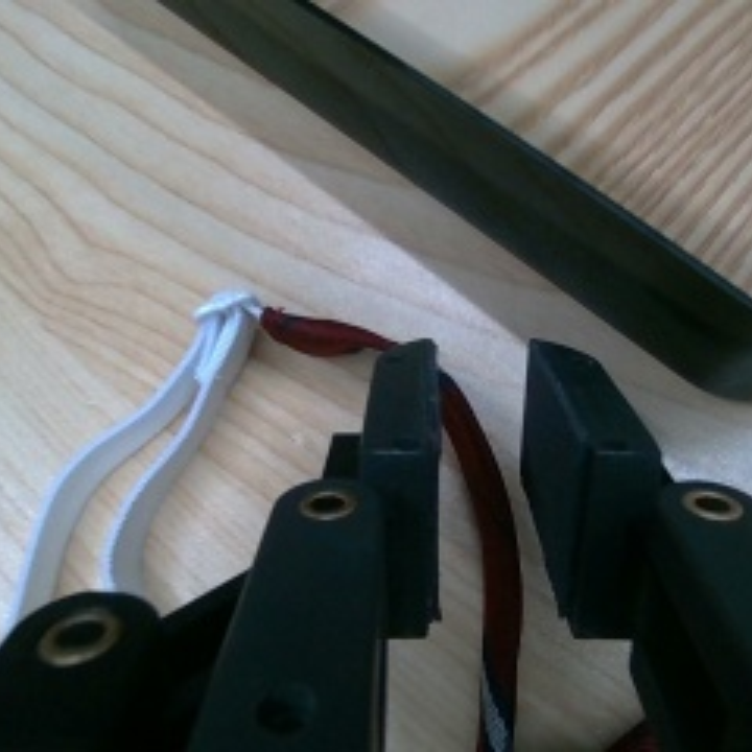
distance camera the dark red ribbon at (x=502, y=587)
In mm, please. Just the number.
111

